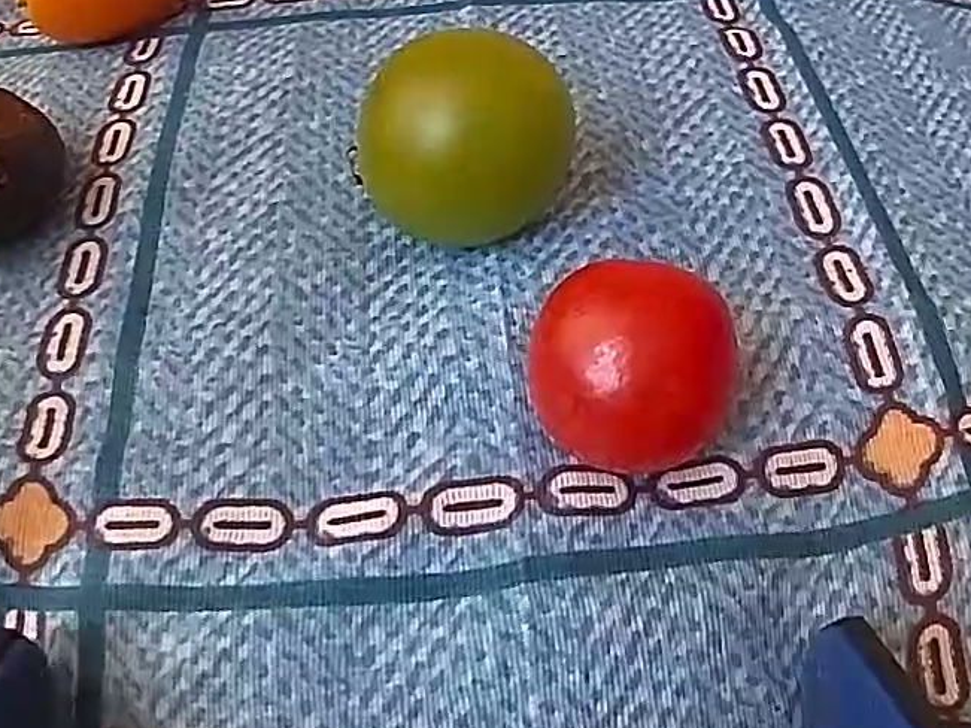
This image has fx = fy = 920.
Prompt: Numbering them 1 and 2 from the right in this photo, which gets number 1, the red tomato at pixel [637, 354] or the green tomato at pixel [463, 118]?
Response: the red tomato

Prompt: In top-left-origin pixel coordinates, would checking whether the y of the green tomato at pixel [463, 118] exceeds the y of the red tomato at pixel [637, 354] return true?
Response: no

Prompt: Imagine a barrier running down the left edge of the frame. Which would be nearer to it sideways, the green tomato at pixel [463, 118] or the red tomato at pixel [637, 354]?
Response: the green tomato

